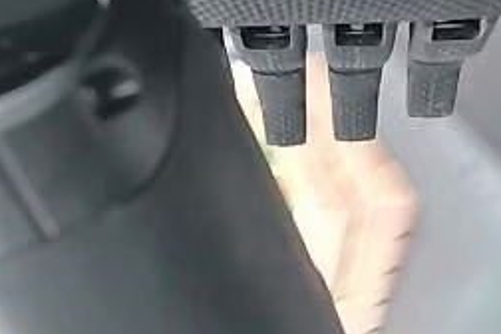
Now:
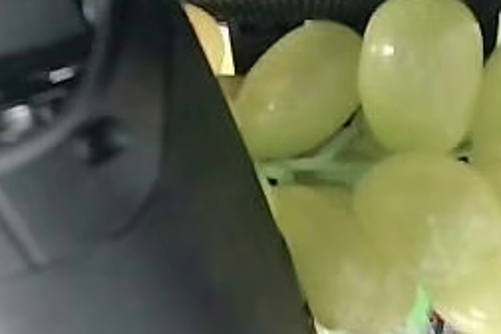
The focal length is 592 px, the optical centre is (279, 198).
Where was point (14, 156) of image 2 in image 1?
moved
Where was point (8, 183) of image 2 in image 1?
moved
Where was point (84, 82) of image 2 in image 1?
on the gripper
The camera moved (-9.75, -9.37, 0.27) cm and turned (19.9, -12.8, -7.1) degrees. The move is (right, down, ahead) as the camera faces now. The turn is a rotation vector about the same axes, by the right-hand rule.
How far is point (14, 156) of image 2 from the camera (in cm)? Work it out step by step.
Match in image 1: it moved, so can't triangulate
Depth ≈ 4.8 cm
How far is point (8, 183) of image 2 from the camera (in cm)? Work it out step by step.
Match in image 1: it moved, so can't triangulate
Depth ≈ 4.8 cm
